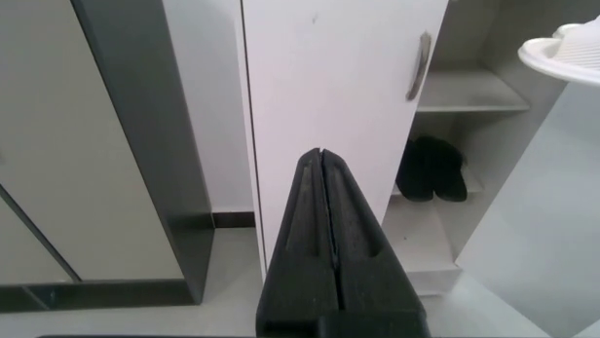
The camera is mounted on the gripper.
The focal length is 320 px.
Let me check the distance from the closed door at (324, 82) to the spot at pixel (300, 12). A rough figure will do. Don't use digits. Eleven centimetres.
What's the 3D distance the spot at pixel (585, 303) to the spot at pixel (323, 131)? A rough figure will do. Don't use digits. Sixty-five centimetres.
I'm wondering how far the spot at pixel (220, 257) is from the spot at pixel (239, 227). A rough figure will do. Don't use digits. Thirteen centimetres.
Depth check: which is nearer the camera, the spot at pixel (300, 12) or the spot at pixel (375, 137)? The spot at pixel (300, 12).
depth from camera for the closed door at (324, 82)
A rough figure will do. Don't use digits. Forty-eight centimetres.
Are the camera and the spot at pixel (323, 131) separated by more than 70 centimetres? No.
